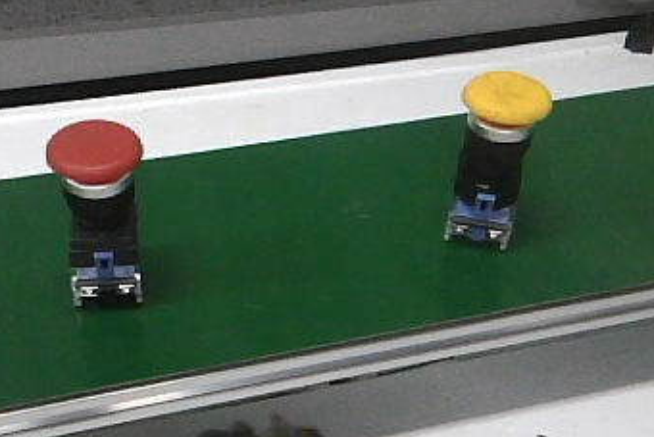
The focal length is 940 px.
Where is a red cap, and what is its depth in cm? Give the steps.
Pixel: (95, 153)
Edges: (47, 152), (141, 152)
Apparent size = 141 - 47 = 94 px
Physical size ≈ 3.6 cm
Depth = focal length · physical size / apparent size = 940 · 3.6 / 94 = 36.0 cm
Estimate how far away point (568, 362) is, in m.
0.483
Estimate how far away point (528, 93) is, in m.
0.402
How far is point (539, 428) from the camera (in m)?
0.452
